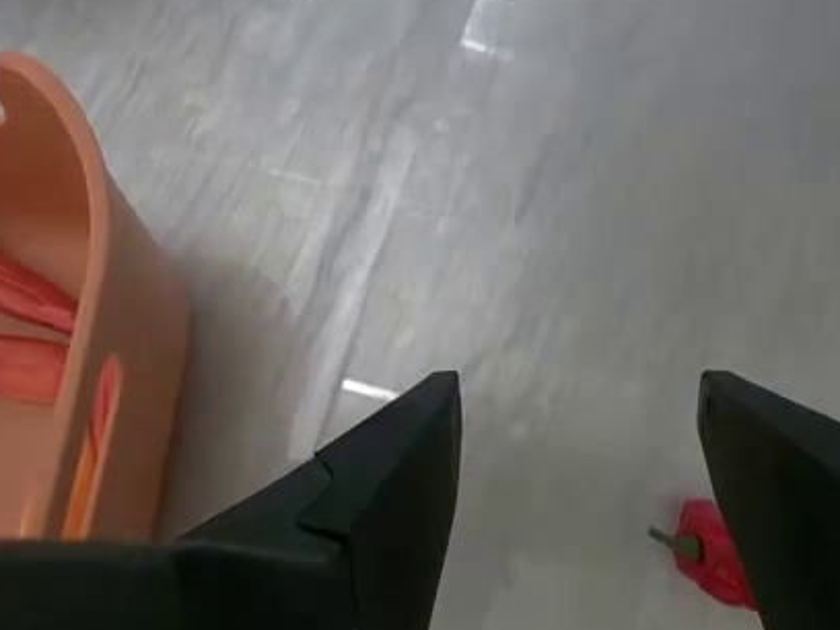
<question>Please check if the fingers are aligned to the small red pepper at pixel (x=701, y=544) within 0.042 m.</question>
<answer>no</answer>
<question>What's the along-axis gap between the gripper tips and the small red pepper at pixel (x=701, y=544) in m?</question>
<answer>0.042 m in the pointing direction.</answer>
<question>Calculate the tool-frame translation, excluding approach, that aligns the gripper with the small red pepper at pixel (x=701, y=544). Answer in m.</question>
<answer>Move the gripper 0.036 m right and 0.062 m down.</answer>
